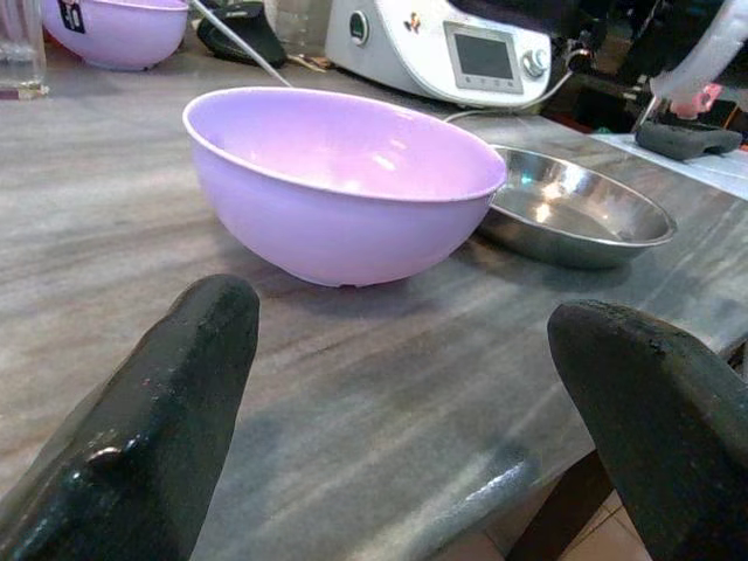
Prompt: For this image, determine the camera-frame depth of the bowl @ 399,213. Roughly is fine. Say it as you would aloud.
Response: Sixteen centimetres.

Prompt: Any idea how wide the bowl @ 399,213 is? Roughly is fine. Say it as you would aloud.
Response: Twelve centimetres.

